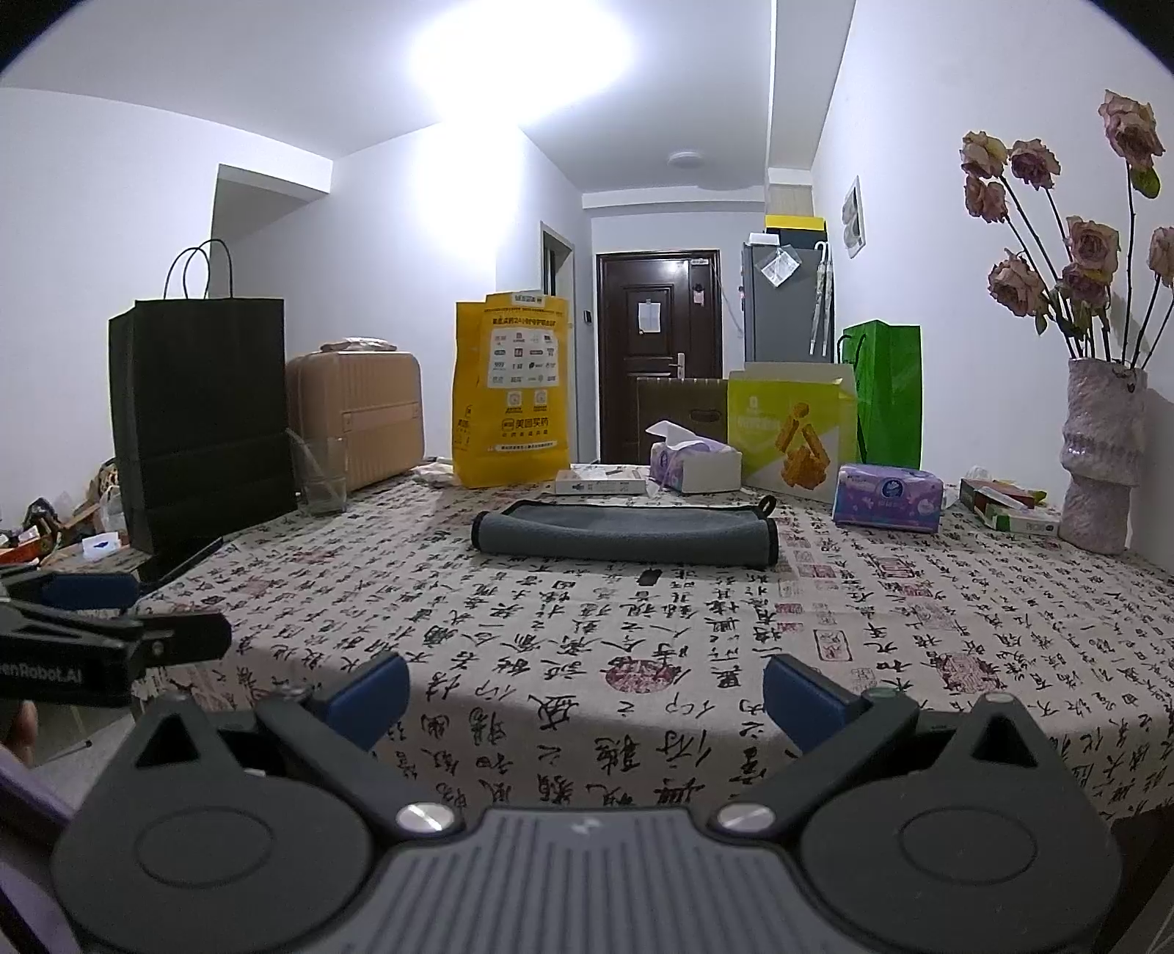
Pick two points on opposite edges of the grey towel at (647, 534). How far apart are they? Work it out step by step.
True size ≈ 28.9 cm
Edge pixels: (472, 537), (776, 532)
Size in the image = √((776 − 472)² + (537 − 532)²) = 304 px
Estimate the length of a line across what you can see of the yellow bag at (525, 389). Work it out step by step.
True size ≈ 18.7 cm
Edge pixels: (453, 390), (566, 389)
Size in the image = √((566 − 453)² + (390 − 389)²) = 113 px
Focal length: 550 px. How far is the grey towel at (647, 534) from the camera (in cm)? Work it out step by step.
Depth = focal length × true size / size in the image = 550 × 28.9 / 304 = 52.3 cm
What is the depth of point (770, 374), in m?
0.780
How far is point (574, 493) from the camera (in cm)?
78.7
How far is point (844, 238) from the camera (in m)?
2.401
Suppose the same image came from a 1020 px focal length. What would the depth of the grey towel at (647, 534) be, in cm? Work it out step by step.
Depth = focal length × true size / size in the image = 1020 × 28.9 / 304 = 97.0 cm
